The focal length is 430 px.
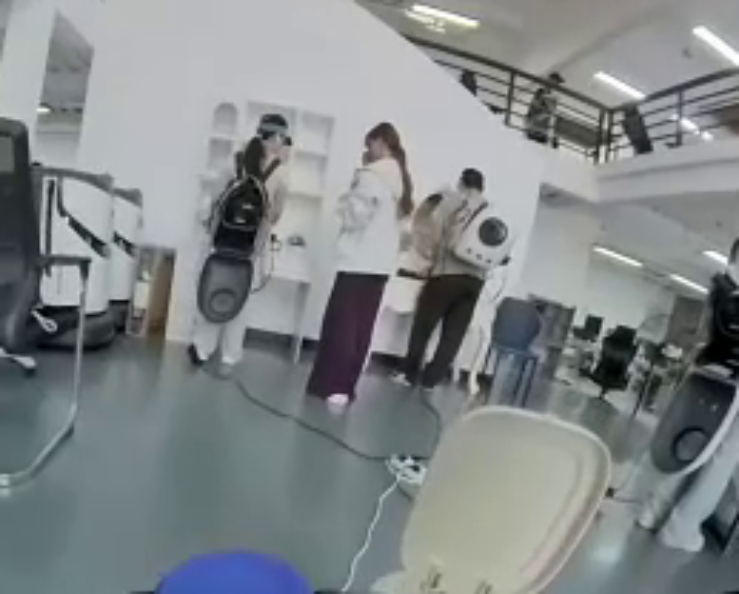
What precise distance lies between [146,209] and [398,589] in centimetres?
346.4

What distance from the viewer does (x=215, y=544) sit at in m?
0.935

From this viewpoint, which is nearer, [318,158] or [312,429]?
[312,429]

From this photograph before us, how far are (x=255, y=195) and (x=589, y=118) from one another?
5.751 meters

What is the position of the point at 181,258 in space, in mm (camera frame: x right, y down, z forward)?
(-1394, -333, 3082)

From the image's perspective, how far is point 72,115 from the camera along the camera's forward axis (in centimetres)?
485.4

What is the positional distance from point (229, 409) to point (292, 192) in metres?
2.107

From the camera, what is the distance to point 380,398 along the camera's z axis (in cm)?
274.7

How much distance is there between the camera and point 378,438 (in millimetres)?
2020

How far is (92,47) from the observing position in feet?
10.103

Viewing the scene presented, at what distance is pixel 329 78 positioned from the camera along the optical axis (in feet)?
11.576

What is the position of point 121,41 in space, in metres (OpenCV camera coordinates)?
(-1.918, -2.302, 3.125)

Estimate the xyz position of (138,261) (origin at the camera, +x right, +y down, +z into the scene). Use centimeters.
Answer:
(-162.9, -31.2, 283.4)

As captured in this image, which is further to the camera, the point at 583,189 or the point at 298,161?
the point at 583,189

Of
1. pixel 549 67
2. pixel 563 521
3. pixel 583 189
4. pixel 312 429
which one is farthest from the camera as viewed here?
pixel 549 67

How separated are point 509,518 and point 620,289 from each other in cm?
890.0

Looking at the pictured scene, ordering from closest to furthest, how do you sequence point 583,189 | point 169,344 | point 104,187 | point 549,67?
point 104,187 < point 169,344 < point 583,189 < point 549,67

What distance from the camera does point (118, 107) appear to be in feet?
10.300

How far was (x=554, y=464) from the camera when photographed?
1.431 ft

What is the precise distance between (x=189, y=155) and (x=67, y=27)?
1470 mm

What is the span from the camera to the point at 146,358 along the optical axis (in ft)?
7.721

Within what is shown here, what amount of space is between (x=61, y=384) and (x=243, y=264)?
1263mm

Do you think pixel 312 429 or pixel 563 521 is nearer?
pixel 563 521
